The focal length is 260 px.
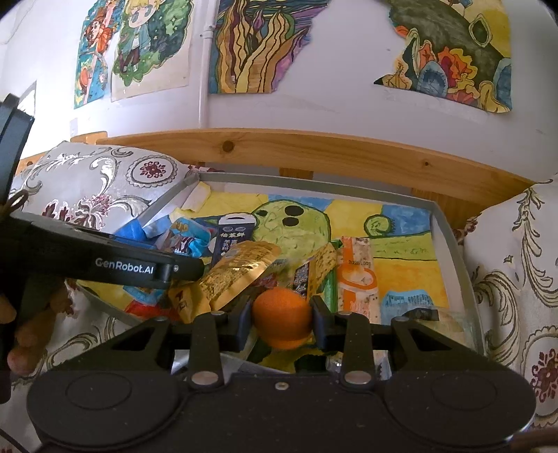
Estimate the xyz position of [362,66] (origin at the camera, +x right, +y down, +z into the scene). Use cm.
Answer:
(12.2, -26.4, 32.0)

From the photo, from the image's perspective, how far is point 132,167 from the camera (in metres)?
0.313

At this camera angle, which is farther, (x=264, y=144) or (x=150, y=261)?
(x=264, y=144)

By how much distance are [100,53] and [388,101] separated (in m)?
0.732

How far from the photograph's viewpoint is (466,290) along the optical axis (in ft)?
0.585

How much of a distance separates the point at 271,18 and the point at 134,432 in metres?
0.500

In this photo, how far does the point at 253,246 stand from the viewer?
0.748ft

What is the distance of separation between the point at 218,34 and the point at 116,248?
448mm

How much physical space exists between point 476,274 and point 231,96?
0.446 metres

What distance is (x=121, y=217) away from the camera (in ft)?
0.888

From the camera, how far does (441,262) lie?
0.239 m

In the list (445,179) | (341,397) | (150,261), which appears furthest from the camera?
(445,179)

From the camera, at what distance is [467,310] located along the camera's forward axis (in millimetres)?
166

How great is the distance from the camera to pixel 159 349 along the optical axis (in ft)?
0.213

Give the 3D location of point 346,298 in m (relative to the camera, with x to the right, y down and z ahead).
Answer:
(0.045, 0.041, 0.177)

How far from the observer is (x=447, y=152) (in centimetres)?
32.7

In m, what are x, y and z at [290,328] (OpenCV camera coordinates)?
(0.004, 0.042, 0.117)

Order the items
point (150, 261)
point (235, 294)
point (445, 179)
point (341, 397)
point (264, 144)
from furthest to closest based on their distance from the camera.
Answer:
point (264, 144), point (445, 179), point (235, 294), point (150, 261), point (341, 397)

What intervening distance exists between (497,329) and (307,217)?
0.803ft

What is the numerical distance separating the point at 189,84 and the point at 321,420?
1.745 ft

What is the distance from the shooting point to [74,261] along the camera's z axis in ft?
0.301

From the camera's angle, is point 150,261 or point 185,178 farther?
point 185,178

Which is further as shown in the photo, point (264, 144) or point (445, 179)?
point (264, 144)
